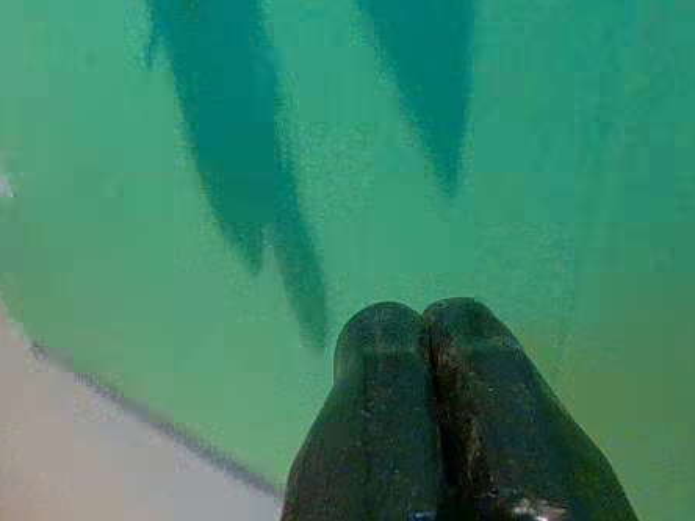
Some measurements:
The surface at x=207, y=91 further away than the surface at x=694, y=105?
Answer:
Yes.
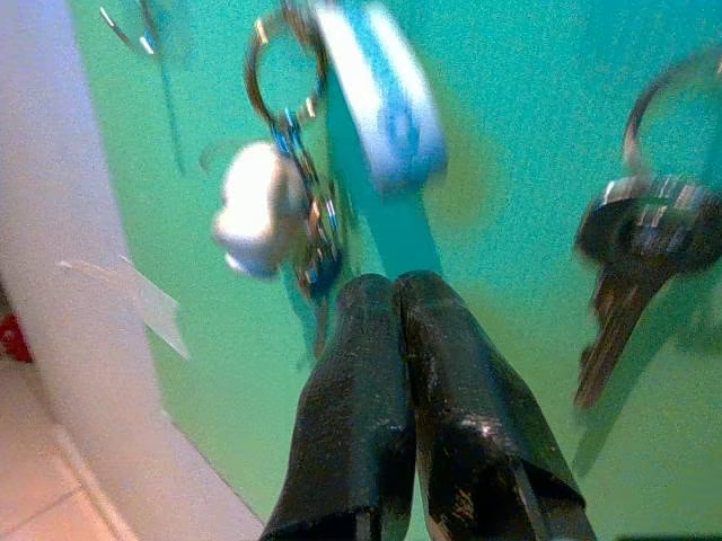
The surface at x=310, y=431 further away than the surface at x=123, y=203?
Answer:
No.
